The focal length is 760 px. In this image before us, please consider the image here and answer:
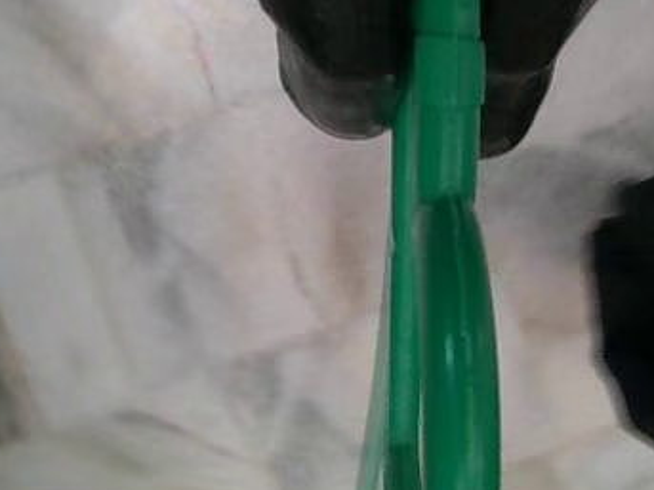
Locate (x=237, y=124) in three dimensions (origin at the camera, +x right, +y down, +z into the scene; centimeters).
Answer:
(-8.6, -11.8, 74.2)

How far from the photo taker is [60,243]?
816 millimetres

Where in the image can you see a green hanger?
[437,355]

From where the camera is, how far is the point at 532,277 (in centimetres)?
79.9

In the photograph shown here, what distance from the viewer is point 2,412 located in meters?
0.928

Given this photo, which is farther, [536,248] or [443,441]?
[536,248]

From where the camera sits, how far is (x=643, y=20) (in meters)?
0.670

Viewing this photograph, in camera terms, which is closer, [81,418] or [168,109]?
[168,109]

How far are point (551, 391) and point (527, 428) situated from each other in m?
0.058

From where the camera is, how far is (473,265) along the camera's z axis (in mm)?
62

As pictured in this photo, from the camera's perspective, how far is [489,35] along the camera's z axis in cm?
7.0

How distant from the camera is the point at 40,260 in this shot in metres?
0.826

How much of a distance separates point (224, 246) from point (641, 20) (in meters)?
0.473

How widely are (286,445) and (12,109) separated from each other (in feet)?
1.579

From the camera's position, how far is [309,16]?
0.069 m

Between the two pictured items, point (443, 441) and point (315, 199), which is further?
point (315, 199)

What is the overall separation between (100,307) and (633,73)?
23.93 inches

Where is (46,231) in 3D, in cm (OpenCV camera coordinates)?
(-28.9, -1.5, 81.0)
